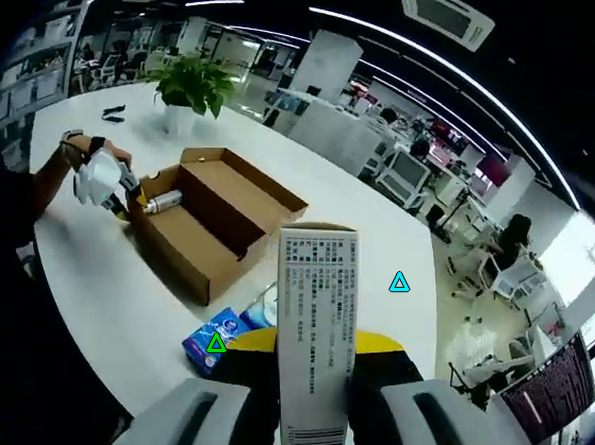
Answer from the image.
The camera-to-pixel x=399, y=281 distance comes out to 61cm.
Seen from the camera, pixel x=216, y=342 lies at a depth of 26cm.
